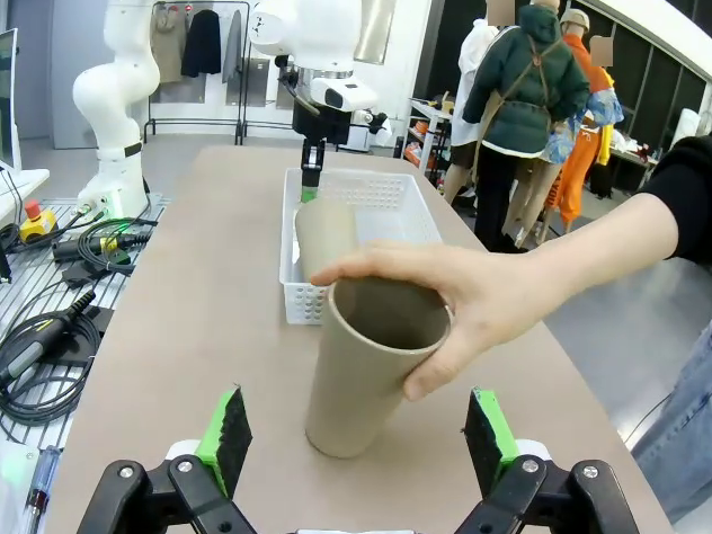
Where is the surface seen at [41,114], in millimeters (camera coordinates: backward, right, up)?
(-3113, -3248, 1611)

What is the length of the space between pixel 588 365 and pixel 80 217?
2199 mm

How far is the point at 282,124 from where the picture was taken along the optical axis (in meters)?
3.737

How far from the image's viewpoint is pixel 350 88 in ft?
1.709

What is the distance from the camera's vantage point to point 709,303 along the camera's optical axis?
2682mm

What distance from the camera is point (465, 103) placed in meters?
2.044

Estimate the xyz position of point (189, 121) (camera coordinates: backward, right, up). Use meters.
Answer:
(-3.618, -1.626, 1.440)

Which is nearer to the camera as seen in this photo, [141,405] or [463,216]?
[141,405]

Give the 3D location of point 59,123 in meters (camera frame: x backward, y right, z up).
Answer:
(-3.073, -2.895, 1.431)

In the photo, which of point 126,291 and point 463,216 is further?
point 463,216

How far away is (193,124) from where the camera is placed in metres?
3.638

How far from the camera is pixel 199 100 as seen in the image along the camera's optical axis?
3533 mm

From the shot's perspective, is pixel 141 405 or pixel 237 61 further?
pixel 237 61

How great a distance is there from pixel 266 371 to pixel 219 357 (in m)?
0.055

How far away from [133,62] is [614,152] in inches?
194.41

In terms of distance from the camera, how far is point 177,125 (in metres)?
3.622

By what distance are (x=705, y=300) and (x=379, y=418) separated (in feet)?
13.021

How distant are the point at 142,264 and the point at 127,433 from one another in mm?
290

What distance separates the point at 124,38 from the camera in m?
0.677

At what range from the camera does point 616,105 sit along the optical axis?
5.804 feet

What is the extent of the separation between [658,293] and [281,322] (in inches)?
129.75

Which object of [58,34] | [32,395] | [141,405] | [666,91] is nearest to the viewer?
[141,405]

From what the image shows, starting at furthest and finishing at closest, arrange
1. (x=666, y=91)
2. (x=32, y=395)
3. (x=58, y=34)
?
(x=666, y=91) → (x=58, y=34) → (x=32, y=395)
